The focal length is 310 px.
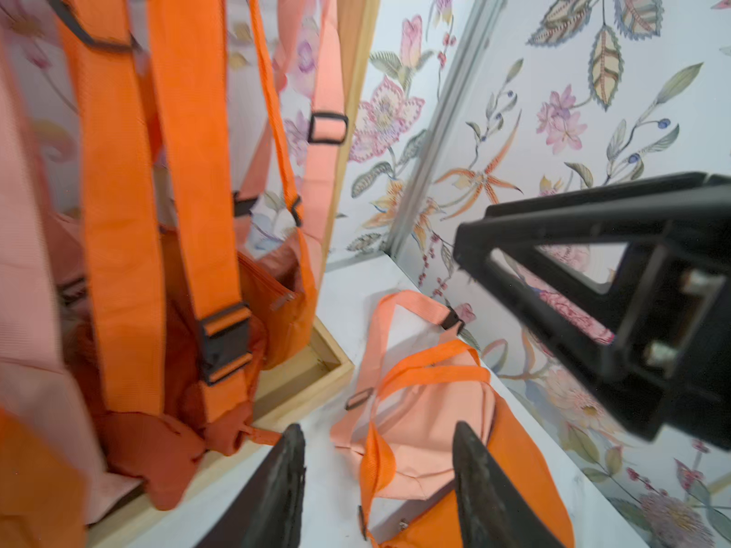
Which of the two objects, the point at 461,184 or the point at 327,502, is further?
the point at 461,184

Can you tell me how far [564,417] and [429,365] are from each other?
0.975 feet

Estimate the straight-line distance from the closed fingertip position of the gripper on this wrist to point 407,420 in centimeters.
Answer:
42.3

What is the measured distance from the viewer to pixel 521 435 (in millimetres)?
489

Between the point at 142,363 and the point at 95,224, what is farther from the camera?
the point at 142,363

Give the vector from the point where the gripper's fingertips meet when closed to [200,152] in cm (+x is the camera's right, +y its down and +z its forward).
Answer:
(-10.9, -12.1, 10.3)

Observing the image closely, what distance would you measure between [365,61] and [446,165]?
421 mm

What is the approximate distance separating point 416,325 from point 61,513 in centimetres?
53.9

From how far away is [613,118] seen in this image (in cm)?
42.2

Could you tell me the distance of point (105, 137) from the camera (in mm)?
163

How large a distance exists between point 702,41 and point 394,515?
0.668 m

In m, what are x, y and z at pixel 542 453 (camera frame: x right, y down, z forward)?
(0.288, 0.272, 0.491)

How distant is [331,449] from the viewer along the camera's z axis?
0.442m

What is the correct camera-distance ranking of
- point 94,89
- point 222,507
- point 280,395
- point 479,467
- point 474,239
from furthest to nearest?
1. point 280,395
2. point 222,507
3. point 94,89
4. point 474,239
5. point 479,467

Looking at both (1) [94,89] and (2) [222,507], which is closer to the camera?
(1) [94,89]

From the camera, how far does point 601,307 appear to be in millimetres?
124

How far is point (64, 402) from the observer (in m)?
0.207

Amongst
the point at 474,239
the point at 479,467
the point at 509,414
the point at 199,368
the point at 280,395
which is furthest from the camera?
the point at 509,414

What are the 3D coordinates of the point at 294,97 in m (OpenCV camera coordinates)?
(-0.104, -0.247, 0.459)

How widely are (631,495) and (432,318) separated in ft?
1.422

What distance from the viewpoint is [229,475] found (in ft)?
1.286

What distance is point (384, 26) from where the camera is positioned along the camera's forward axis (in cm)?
45.7

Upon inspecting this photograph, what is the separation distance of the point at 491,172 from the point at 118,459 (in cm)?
63.2

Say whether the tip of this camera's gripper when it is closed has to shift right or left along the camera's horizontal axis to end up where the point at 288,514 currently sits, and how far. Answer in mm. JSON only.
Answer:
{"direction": "left", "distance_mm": 25}

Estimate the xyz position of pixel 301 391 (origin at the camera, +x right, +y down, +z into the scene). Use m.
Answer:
(-0.096, 0.167, 0.479)

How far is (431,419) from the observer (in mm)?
478

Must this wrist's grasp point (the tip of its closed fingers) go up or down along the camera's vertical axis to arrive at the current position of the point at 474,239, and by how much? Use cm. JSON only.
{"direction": "up", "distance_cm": 5.9}
